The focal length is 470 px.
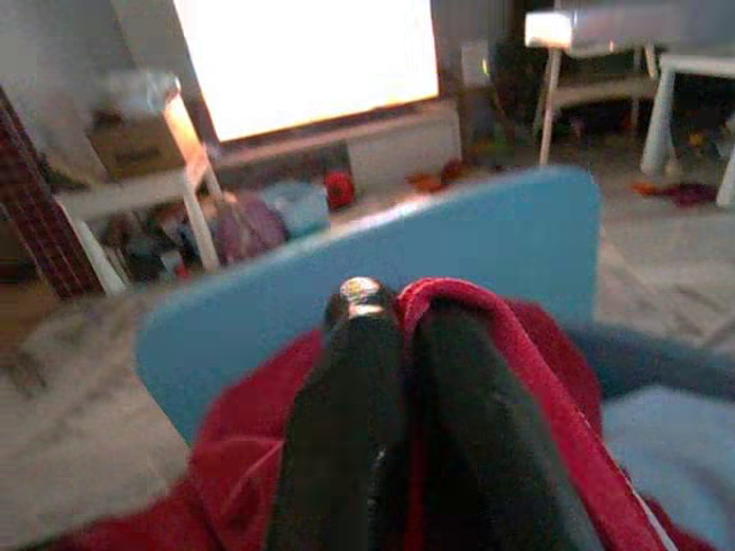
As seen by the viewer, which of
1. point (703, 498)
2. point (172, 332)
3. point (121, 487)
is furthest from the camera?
point (121, 487)

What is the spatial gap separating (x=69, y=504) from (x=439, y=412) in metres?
1.149

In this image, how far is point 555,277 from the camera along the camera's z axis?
0.400m

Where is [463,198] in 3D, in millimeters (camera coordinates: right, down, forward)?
(72, -60, 360)

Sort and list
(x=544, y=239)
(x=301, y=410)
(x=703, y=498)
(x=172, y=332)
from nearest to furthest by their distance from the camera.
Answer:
(x=301, y=410), (x=703, y=498), (x=172, y=332), (x=544, y=239)

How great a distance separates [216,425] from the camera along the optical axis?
234 mm

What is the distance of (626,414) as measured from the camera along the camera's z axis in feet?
0.807

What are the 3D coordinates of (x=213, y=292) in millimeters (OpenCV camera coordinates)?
(-105, 11, 308)

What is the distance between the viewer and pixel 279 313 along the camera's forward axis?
1.055 feet

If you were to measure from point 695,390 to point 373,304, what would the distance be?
9.93 inches

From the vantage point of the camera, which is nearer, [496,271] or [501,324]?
[501,324]

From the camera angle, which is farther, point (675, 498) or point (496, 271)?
point (496, 271)

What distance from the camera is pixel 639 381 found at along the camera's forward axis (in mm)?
267

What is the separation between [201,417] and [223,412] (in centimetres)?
9.0

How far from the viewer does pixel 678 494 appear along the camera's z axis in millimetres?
201

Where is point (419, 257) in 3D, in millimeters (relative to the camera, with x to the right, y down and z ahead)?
(37, -13, 352)

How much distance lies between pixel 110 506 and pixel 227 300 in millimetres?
846

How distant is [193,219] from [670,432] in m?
1.676

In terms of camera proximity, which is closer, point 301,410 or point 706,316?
point 301,410

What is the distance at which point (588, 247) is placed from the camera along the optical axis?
402mm

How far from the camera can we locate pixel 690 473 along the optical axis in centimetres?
20.6

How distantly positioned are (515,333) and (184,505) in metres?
0.159

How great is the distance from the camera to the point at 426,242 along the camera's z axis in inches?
13.86
